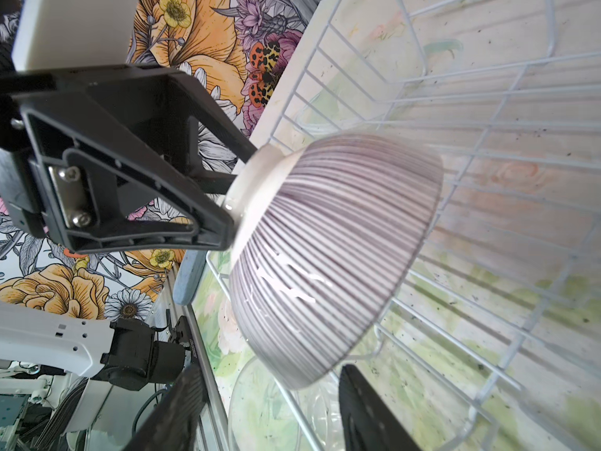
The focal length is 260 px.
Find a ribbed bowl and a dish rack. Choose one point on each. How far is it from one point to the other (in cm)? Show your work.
Ribbed bowl: at (332, 246), depth: about 7.4 cm
Dish rack: at (537, 256), depth: about 17.9 cm
Offset across the image: about 16.5 cm
Depth offset = 17.9 - 7.4 = 10.5 cm
Straight-line distance = sqrt(offset across the image^2 + depth offset^2) = sqrt(16.5^2 + 10.5^2) = 19.6 cm
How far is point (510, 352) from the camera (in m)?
0.172
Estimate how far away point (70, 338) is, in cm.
35.1
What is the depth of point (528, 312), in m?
0.174
